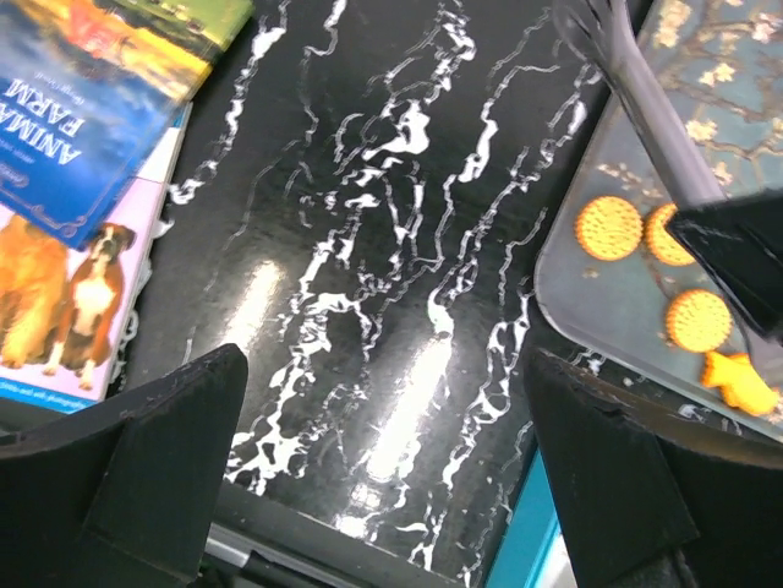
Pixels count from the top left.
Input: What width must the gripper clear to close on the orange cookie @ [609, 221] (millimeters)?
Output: 50 mm, roughly.
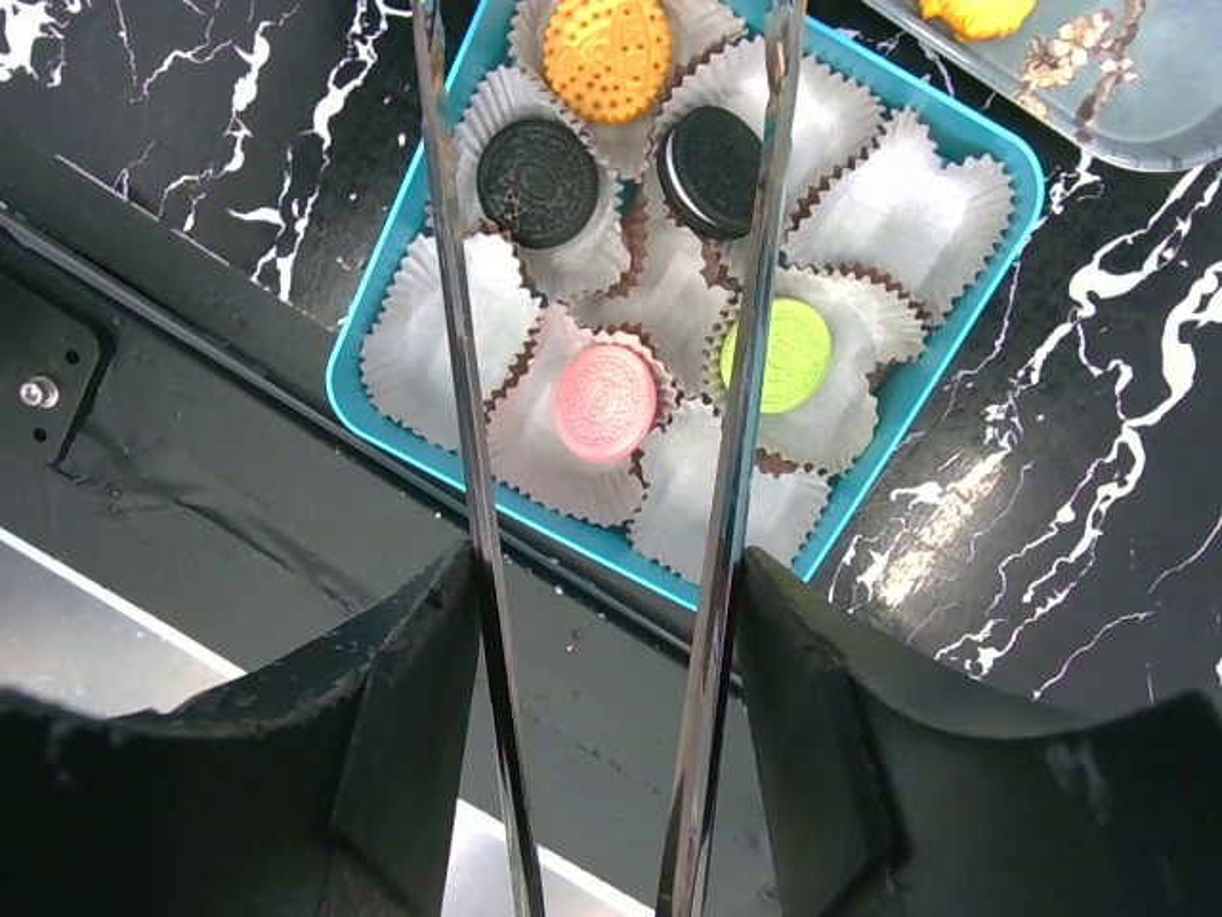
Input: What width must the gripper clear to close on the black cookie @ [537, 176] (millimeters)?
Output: 46 mm, roughly.
